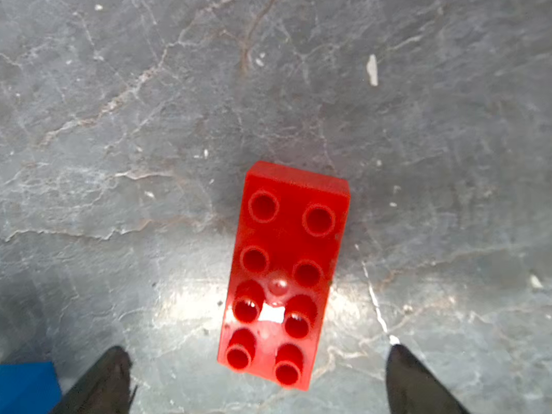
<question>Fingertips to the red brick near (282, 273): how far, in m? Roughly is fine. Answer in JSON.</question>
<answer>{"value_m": 0.02}</answer>
